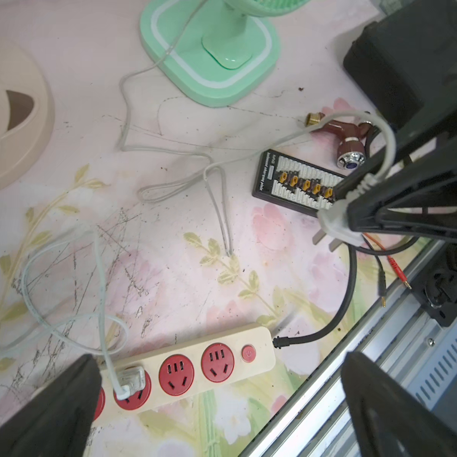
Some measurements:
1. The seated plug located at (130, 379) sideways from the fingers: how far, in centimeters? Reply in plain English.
The horizontal offset in the image from the tool tip to the seated plug located at (130, 379) is 8.7 centimetres to the left.
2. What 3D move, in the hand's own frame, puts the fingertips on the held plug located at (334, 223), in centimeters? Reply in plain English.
I can touch the held plug located at (334, 223) with my fingertips by moving 6.3 centimetres to the right, 2.2 centimetres up and 6.7 centimetres forward.
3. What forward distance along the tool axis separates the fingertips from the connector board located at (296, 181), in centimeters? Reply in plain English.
Along the gripper's pointing direction, the connector board lies ahead of the fingertips by 28.5 centimetres.
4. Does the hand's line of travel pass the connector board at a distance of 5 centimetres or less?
No
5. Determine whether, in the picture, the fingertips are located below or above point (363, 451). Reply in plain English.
The fingertips appear above point (363, 451) in the picture.
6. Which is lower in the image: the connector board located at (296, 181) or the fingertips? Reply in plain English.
In the image, the fingertips appear lower than the connector board located at (296, 181).
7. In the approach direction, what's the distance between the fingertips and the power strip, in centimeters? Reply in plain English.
The remaining forward travel before the fingers are even with the power strip is 11.4 centimetres.
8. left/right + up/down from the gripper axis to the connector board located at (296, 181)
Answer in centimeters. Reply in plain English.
In the gripper frame, pointing the fingers straight at the connector board located at (296, 181) calls for a shift of 10.5 centimetres to the right and 2.7 centimetres down.
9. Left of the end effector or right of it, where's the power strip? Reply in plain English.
Compared with the jaws, the power strip is off to the left.
